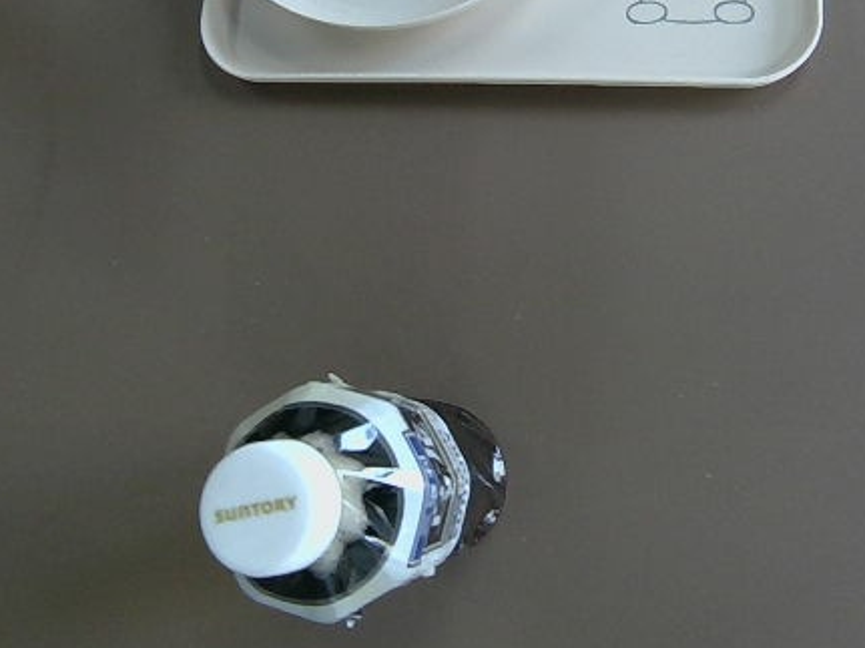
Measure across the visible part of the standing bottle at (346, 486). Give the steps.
Actual size ≈ 6.1 cm
Opposite edges: (285, 393), (409, 580)
Size in pixels = √((409 - 285)² + (580 - 393)²) = 224 px
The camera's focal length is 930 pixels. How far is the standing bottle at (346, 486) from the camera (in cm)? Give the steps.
Depth = focal length × actual size / size in pixels = 930 × 6.1 / 224 = 25.3 cm
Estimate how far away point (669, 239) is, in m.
0.42
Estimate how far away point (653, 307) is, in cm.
41.8
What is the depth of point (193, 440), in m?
0.44
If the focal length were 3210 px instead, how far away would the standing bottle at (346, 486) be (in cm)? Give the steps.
Depth = focal length × actual size / size in pixels = 3210 × 6.1 / 224 = 87.4 cm
